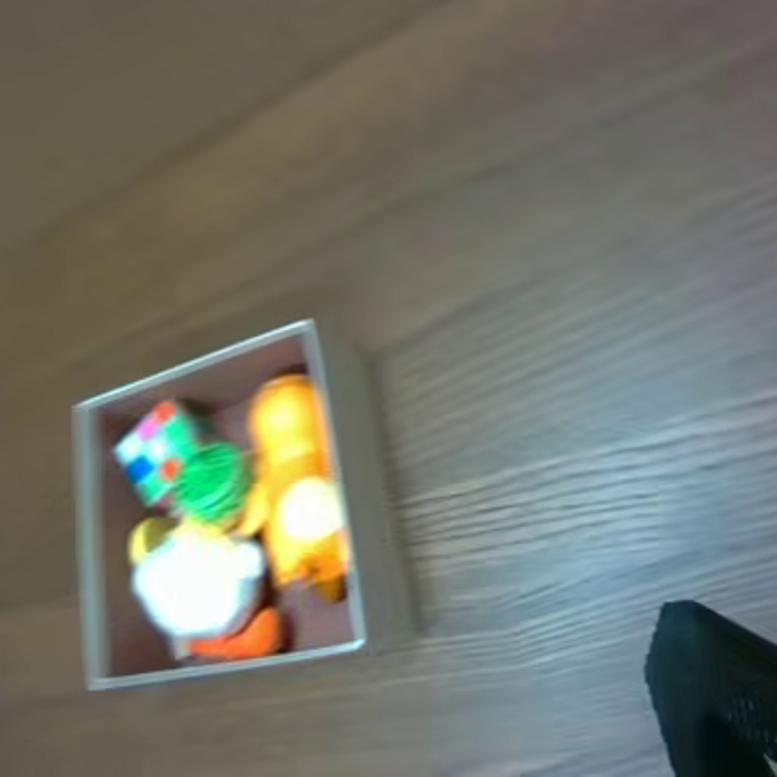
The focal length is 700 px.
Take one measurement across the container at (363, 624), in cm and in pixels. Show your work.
Actual size ≈ 21.0 cm
Edge pixels: (79, 529), (384, 478)
Apparent size = √((384 − 79)² + (529 − 478)²) = 309 px
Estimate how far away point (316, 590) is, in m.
0.48
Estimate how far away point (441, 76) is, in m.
0.54
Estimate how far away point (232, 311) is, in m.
0.58
